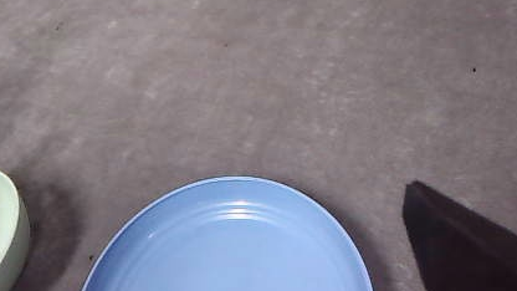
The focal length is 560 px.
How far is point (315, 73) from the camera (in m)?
0.507
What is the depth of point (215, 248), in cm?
41.1
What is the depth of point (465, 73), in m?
0.458
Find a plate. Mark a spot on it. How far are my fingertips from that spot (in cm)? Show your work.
Where the fingertips would meet: at (202, 201), depth: about 12.3 cm
Plate: at (225, 280), depth: about 39.2 cm
Ahead = object depth - fingertip depth = 39.2 - 12.3 = 26.9 cm
Right of the fingertips: about 1.9 cm
Down from the fingertips: about 12.0 cm
Straight-line distance = sqrt(ahead^2 + right^2 + down^2) = sqrt(26.9^2 + 1.9^2 + 12.0^2) = 29.5 cm
